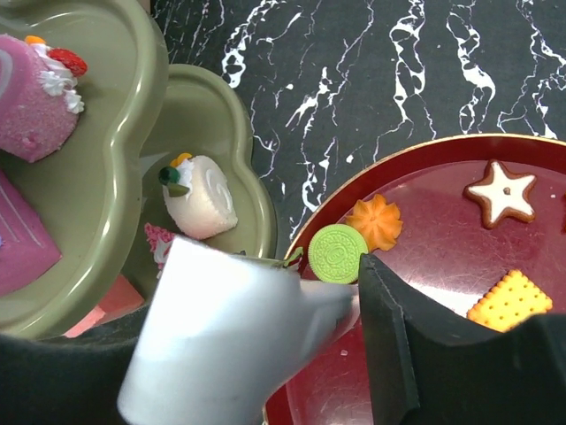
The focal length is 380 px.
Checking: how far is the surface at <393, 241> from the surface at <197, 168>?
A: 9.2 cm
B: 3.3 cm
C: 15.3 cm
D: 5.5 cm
C: 15.3 cm

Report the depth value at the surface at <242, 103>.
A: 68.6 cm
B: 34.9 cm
B: 34.9 cm

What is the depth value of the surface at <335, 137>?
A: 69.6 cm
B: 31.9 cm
B: 31.9 cm

